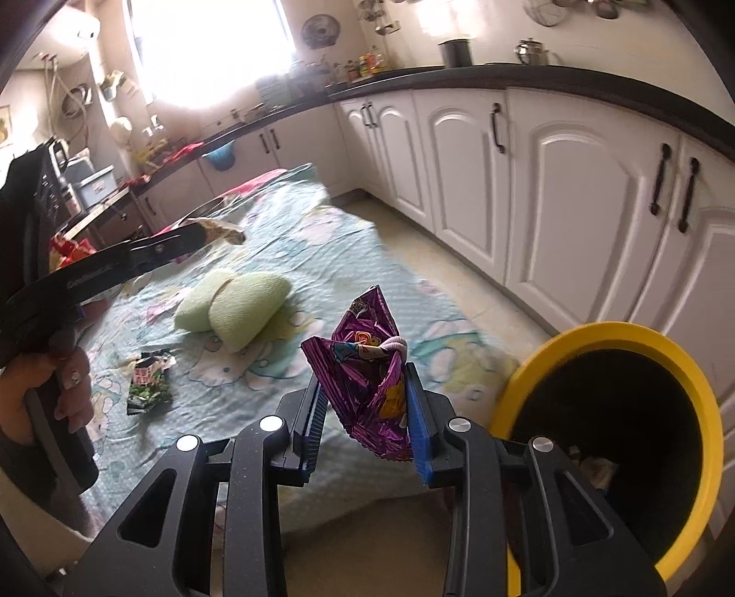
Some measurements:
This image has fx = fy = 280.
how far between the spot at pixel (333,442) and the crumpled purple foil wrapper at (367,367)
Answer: ~2.7 inches.
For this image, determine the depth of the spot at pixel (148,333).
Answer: ~11.1 inches.
